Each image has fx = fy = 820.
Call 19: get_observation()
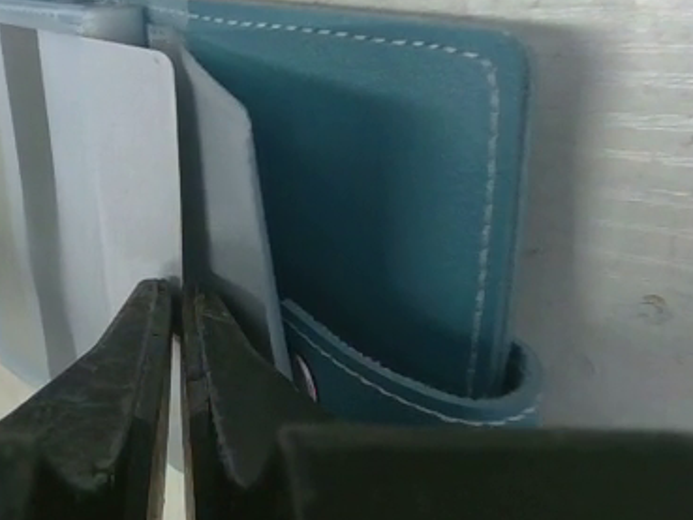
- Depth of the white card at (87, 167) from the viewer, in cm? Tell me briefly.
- 15 cm or so.
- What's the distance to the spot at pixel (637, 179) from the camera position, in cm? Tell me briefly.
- Around 11 cm.
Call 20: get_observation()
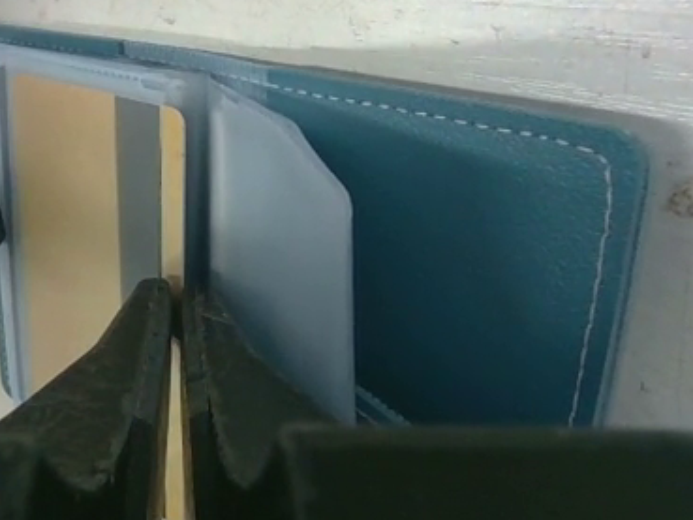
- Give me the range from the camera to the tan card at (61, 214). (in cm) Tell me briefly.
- Somewhere near 17 cm.
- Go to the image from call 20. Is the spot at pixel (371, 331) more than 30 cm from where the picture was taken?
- no
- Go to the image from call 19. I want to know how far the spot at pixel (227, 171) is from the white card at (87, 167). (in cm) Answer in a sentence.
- The distance is about 4 cm.
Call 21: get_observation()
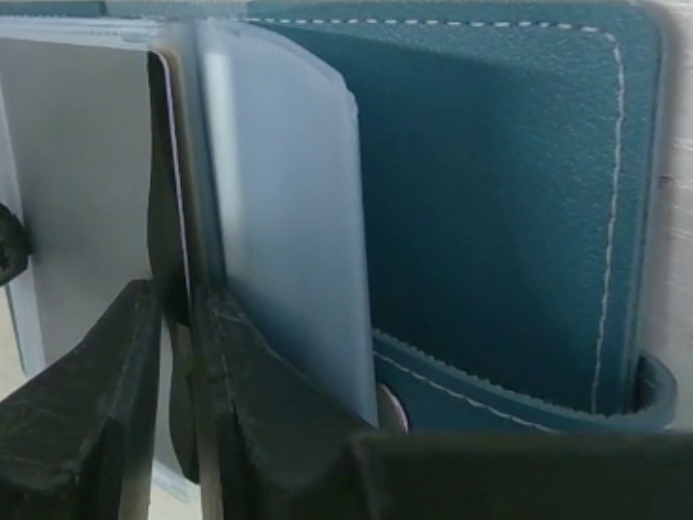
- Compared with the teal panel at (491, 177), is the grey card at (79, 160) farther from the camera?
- yes
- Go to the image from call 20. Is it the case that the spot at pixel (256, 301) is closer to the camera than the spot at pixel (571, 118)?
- no
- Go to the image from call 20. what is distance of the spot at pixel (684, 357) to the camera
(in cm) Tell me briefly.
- 11 cm from the camera.
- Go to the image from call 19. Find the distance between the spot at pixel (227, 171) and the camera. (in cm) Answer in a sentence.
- It's roughly 13 cm from the lens.
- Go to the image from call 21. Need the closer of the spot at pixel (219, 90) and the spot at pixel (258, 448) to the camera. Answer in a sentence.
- The spot at pixel (258, 448) is closer.
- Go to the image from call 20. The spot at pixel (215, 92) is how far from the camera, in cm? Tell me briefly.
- Around 14 cm.
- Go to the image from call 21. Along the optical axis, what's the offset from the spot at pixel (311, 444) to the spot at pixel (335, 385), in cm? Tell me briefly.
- 4 cm.
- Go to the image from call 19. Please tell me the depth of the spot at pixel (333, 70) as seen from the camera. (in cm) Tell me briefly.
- 12 cm, roughly.
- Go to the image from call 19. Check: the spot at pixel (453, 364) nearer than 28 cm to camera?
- yes
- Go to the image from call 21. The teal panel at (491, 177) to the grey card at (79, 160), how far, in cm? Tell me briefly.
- About 9 cm.
